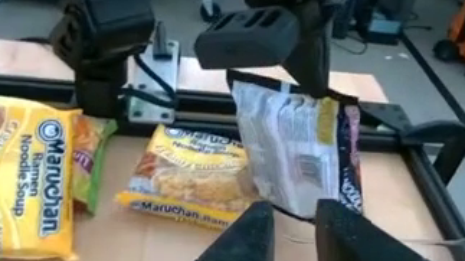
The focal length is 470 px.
**Question:** If columns are counted from the image's left edge, is the yellow packet near (0, 202)'s column number minus the black noodle packet near (297, 127)'s positive or negative?
**Answer:** negative

**Question:** Which side should I shove the yellow packet near (0, 202) from, left or right, so it slides out of the frame across the more distant side edge?
**Answer:** left

